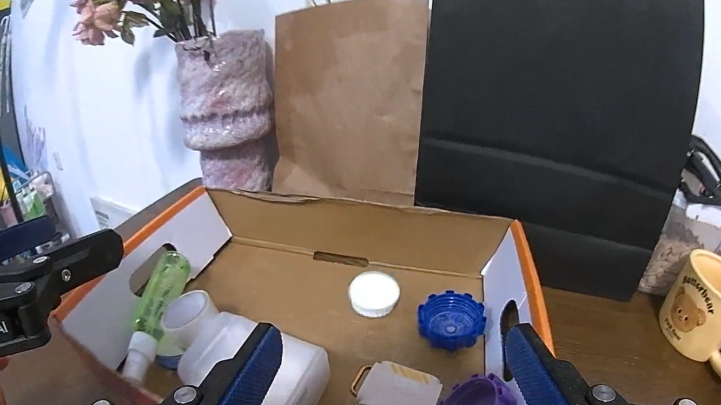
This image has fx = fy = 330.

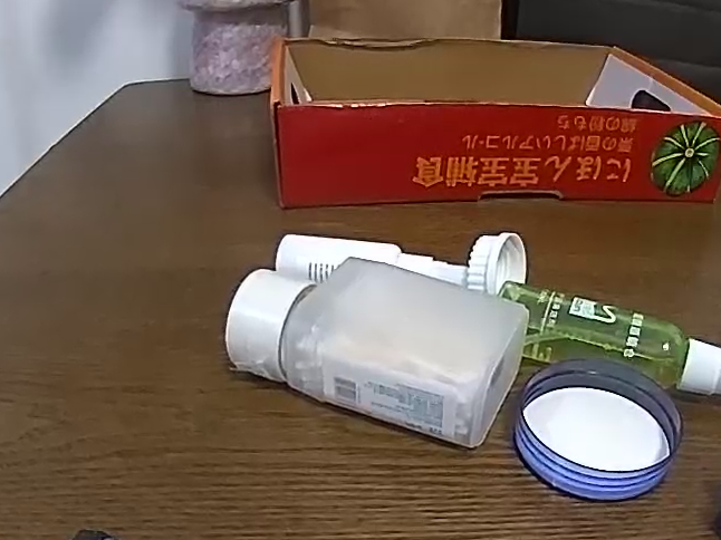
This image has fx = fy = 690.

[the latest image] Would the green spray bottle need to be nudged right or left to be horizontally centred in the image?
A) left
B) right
A) left
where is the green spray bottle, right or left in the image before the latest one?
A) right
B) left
B) left
